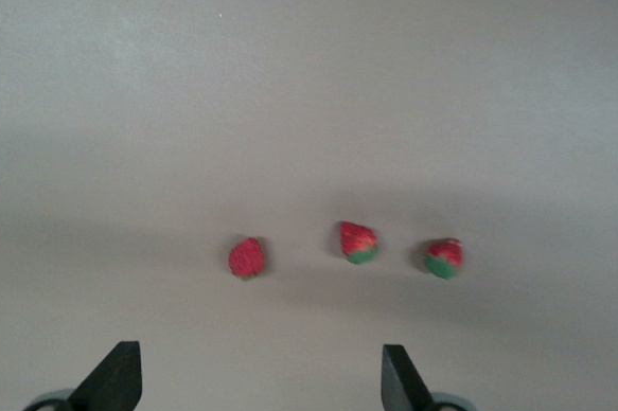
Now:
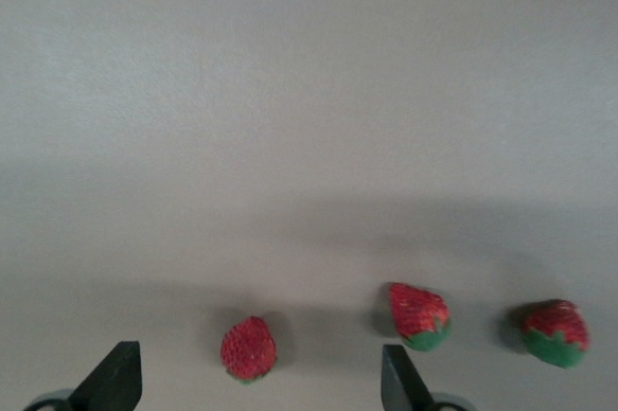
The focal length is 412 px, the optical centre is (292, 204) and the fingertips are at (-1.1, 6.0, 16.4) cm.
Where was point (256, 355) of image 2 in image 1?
[252, 261]
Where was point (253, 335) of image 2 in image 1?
[250, 248]
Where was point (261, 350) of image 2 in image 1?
[254, 257]
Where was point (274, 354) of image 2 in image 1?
[263, 262]
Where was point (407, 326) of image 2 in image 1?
[349, 247]
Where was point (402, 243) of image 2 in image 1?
[350, 195]
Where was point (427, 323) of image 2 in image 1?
[360, 245]
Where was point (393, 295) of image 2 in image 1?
[342, 228]
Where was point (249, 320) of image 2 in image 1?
[248, 240]
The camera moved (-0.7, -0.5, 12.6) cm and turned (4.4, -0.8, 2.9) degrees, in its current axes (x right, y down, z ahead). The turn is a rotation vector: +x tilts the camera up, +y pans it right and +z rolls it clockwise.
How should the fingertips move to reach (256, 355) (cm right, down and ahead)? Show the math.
In image 1: (252, 261)
Lens distortion: small
Without the rotation = (252, 261) rotated by (-4.4, 0.8, -2.9) degrees = (261, 295)
Disparity in y = 295 − 355 = -60 px
Pixels from centre = 295 − 204 = 91 px
Depth = (focal length × move down − pixels from centre × move ahead) ÷ disparity = (412 × (-0.5) − 91 × 12.6) ÷ (-60) = (-206 − 1146.6) ÷ (-60) = -1352.6 ÷ (-60) = 22.5 cm
Right of the camera = (x − centre x) × depth ÷ focal length = (256 − 292) × 22.5 ÷ 412 = -2.0 cm
Down from the camera = (y − centre y) × depth ÷ focal length = (355 − 204) × 22.5 ÷ 412 = 8.2 cm
Offset = (right, down, depth) − fingertips = (-2.0, 8.2, 22.5) − (-1.1, 6.0, 16.4) = (-0.9, 2.2, 6.1) cm
Would closing now pinch that exact spot? no
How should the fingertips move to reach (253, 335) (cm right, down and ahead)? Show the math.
In image 1: (250, 248)
Lens distortion: small
Without the rotation = (250, 248) rotated by (-4.4, 0.8, -2.9) degrees = (258, 282)
Disparity in y = 282 − 335 = -53 px
Pixels from centre = 282 − 204 = 78 px
Depth = (focal length × move down − pixels from centre × move ahead) ÷ disparity = (412 × (-0.5) − 78 × 12.6) ÷ (-53) = (-206 − 982.8) ÷ (-53) = -1188.8 ÷ (-53) = 22.4 cm
Right of the camera = (x − centre x) × depth ÷ focal length = (253 − 292) × 22.4 ÷ 412 = -2.1 cm
Down from the camera = (y − centre y) × depth ÷ focal length = (335 − 204) × 22.4 ÷ 412 = 7.1 cm
Offset = (right, down, depth) − fingertips = (-2.1, 7.1, 22.4) − (-1.1, 6.0, 16.4) = (-1.0, 1.1, 6.0) cm
Would closing now pinch that exact spot? no
